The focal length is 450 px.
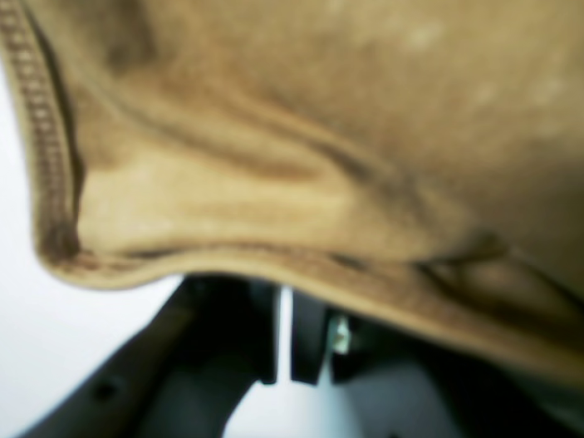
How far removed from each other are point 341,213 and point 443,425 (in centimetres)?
4.5

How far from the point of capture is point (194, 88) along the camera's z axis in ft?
0.323

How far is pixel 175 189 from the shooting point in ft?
0.338

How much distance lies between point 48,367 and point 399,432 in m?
0.145

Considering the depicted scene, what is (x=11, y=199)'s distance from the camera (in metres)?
0.144

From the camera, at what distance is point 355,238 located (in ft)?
0.300

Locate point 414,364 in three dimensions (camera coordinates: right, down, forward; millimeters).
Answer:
(19, 23, 68)

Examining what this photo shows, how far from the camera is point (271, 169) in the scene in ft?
0.319

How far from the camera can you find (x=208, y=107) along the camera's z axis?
9.8 centimetres

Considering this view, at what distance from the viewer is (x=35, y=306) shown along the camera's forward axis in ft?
0.516

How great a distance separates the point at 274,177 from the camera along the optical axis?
9.7 centimetres

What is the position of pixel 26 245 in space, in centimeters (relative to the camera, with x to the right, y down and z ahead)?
(-8.6, 0.9, 14.8)

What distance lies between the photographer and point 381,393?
81mm

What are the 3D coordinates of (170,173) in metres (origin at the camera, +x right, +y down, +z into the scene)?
(-0.027, -0.010, 0.104)

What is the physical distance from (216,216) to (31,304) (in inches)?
3.91
